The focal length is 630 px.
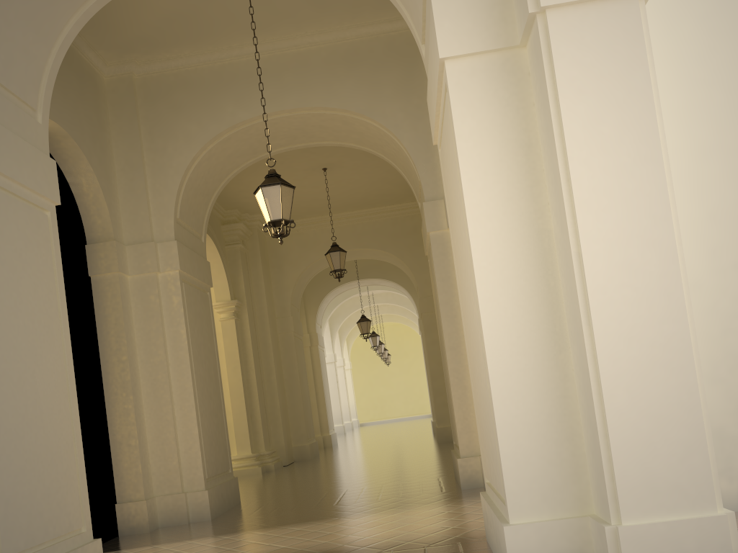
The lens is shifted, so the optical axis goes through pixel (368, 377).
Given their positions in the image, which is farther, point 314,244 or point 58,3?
point 314,244

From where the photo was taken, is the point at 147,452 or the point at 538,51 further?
the point at 147,452

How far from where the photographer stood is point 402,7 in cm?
563

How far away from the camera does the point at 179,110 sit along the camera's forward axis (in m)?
9.09

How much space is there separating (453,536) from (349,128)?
6490 millimetres

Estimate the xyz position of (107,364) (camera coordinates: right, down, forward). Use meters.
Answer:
(-3.57, -0.17, 8.63)

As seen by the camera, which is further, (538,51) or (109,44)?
(109,44)

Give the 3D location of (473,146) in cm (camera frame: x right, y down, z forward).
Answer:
(70, -155, 425)

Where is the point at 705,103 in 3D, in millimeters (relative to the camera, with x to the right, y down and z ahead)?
(2939, -2396, 5518)

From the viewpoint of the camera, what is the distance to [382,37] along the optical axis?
29.2 feet

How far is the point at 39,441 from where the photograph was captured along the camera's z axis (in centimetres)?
518

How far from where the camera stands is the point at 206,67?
29.8 ft

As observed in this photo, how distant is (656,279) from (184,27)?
7.43 metres

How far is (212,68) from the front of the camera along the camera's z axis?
9.07 m

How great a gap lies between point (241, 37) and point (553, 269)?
22.2ft

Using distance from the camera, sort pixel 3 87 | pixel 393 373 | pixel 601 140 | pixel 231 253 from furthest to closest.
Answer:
pixel 393 373
pixel 231 253
pixel 3 87
pixel 601 140

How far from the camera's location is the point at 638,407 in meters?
3.73

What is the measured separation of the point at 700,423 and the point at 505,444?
115 cm

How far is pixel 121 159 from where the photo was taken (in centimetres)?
902

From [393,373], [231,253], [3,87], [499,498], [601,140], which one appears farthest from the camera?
[393,373]

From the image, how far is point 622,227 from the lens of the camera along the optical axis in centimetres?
377

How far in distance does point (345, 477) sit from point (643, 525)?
8508 mm

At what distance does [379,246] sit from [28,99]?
483 inches
